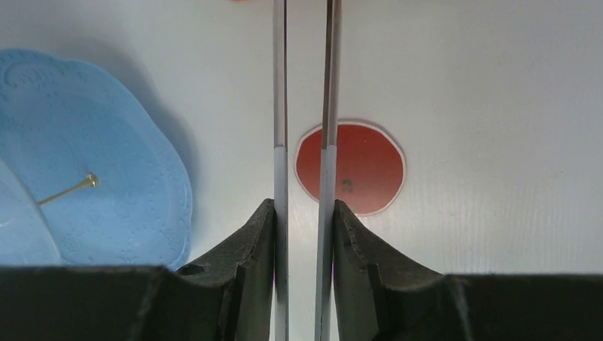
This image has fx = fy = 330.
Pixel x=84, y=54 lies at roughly 28.9 centimeters from the camera.
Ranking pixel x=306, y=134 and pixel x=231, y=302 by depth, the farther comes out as pixel x=306, y=134.
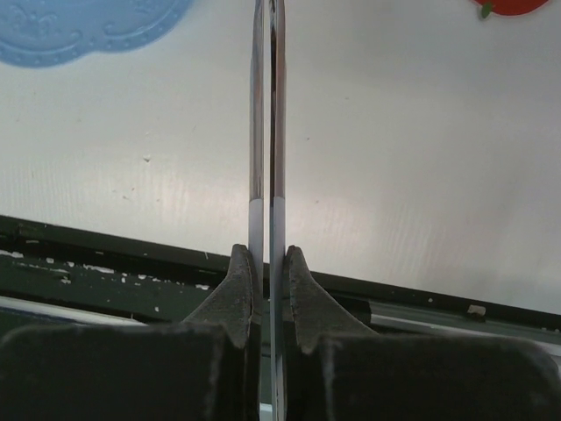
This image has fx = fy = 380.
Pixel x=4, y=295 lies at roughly 33.6 centimeters from the camera.
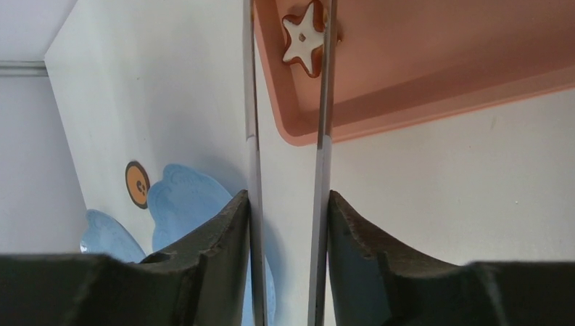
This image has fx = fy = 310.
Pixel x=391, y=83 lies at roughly 19.6 centimeters from the camera.
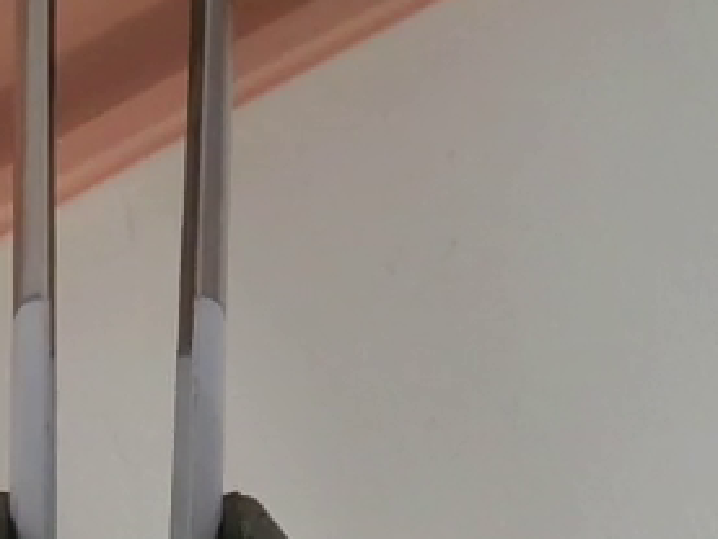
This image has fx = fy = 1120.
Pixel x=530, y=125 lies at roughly 26.9 centimeters from the camera.
